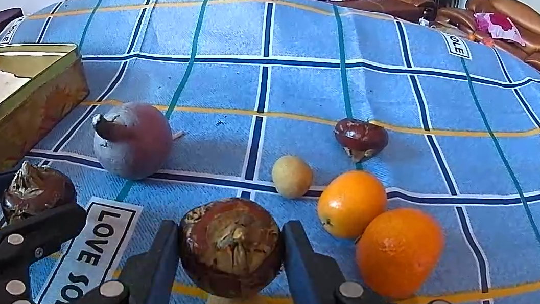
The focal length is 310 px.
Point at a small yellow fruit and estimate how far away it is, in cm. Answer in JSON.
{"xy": [291, 175], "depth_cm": 18.2}
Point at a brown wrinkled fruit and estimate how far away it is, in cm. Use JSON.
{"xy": [362, 140], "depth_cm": 20.1}
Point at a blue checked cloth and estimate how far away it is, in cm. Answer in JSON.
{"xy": [450, 131], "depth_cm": 23.0}
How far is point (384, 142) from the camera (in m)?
0.198
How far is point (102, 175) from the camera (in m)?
0.203
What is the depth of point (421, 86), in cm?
26.3
